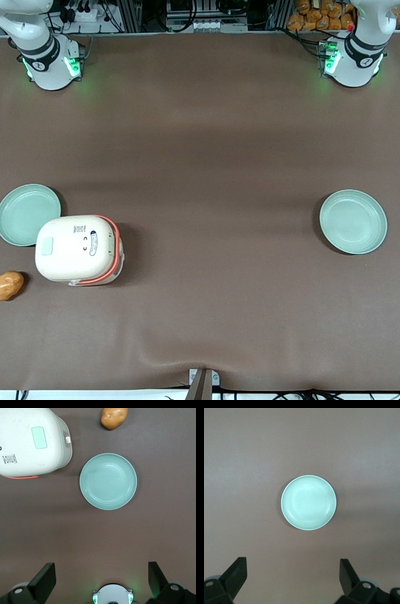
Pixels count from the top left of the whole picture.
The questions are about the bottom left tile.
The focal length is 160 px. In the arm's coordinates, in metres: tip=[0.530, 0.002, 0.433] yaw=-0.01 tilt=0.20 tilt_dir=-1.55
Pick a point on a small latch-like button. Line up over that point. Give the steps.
Small latch-like button: at (67, 440)
Spot straight below the gripper: (110, 482)
Error right in the image ≈ -0.114 m
Error up in the image ≈ 0.136 m
Image right, in the arm's axes = (cos(yaw), sin(yaw)) = (cos(-0.01), sin(-0.01)) = (1.000, -0.010)
Image up, in the arm's axes = (-sin(yaw), cos(yaw)) = (0.010, 1.000)
Move = error right * image right + error up * image up = -0.114 * (1.000, -0.010) + 0.136 * (0.010, 1.000) = (-0.113, 0.137) m
Goal = tip + move = (0.530, 0.002) + (-0.113, 0.137) = (0.417, 0.139) m
Distance to move = sqrt((-0.113)^2 + 0.137^2) = 0.178 m
Lined up before moving (within 0.02 m)? 0.178 >= 0.02, so no
